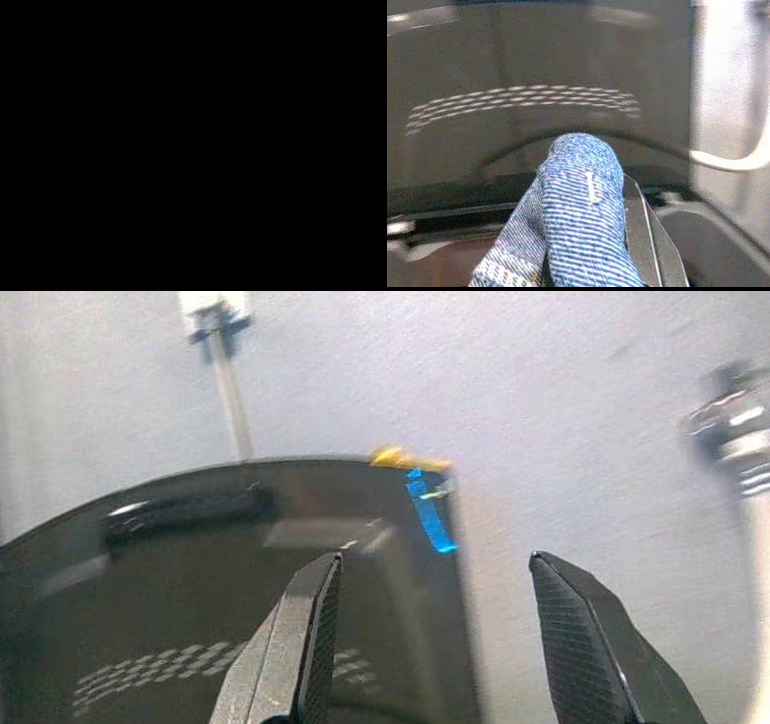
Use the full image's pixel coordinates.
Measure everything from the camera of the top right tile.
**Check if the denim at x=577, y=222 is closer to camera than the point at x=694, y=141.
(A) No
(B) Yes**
B

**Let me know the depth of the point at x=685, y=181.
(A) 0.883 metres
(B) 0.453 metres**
B

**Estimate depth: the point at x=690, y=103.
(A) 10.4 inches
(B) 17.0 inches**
B

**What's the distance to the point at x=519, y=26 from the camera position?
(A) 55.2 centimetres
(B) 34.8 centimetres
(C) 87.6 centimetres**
B

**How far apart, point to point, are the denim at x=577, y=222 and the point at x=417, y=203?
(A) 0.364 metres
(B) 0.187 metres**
A

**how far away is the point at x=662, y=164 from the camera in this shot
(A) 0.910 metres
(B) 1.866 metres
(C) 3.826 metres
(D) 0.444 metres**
D

